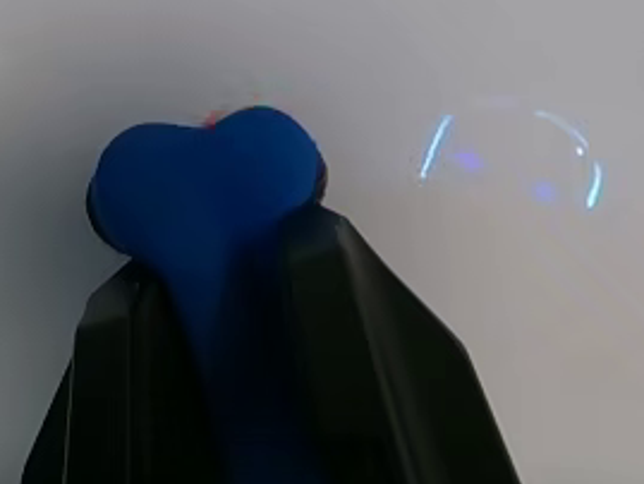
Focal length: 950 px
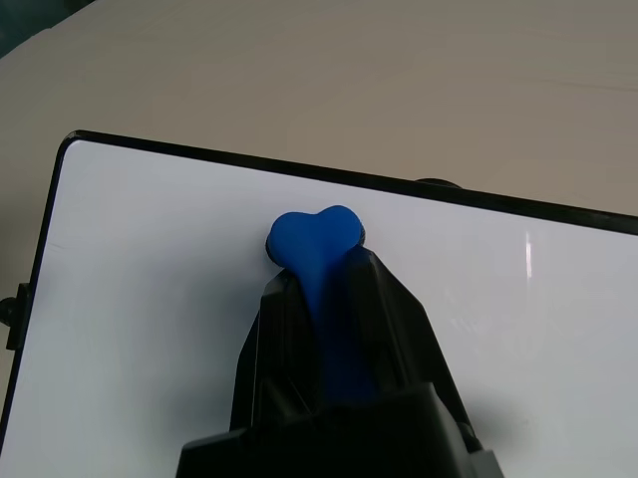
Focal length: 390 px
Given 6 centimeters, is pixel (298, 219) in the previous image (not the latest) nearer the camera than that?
nope
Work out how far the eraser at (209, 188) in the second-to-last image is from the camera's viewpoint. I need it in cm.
It's 12.3 centimeters away.
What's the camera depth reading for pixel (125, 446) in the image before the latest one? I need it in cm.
I'd say 9.2 centimeters.
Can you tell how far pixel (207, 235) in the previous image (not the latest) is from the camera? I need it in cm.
That's 12.1 centimeters.
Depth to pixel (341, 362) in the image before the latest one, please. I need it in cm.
Pixel (341, 362) in the image before the latest one sits about 9.6 centimeters away.
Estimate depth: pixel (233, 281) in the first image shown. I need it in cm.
Around 11.9 centimeters.
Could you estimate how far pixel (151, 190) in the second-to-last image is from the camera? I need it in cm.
Looks like 12.3 centimeters.
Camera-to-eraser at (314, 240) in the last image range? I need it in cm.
12.6 centimeters.
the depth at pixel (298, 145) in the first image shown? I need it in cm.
12.8 centimeters from the camera.
